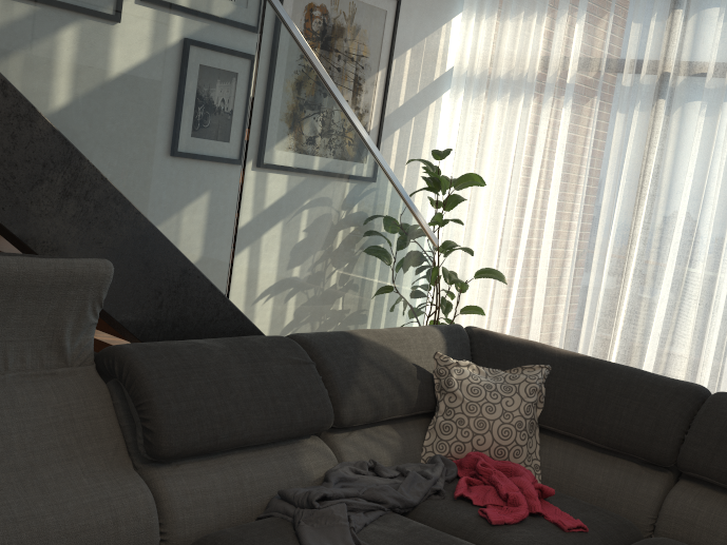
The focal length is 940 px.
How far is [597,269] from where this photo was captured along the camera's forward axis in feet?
15.6

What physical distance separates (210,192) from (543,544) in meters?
1.35

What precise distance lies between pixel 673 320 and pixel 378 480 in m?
2.42

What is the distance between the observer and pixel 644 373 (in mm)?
3076

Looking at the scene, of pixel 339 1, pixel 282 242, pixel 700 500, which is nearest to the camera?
pixel 700 500

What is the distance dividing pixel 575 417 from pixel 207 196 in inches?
53.8

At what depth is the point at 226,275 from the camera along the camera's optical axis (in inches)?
112

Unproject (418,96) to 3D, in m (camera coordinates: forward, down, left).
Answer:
(5.27, -0.99, -0.31)

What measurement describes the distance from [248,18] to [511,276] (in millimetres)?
2845

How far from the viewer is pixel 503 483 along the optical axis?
2.67m

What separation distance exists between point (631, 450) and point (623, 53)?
259 centimetres

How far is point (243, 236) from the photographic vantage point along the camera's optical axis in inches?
113

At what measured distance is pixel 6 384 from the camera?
2154 mm

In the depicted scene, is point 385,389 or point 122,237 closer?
point 122,237

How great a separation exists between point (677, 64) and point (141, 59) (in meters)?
2.94

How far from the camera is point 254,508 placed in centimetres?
241

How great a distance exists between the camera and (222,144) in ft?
9.03

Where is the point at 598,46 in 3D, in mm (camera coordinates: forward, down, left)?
(4837, -1164, -1213)

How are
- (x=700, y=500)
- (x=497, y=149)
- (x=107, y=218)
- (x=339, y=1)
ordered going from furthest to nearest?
(x=497, y=149) > (x=339, y=1) > (x=700, y=500) > (x=107, y=218)

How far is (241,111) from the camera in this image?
110 inches

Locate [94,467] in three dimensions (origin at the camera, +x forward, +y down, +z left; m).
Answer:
(2.17, 0.45, 0.62)

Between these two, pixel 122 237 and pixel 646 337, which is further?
pixel 646 337

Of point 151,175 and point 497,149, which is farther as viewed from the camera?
point 497,149
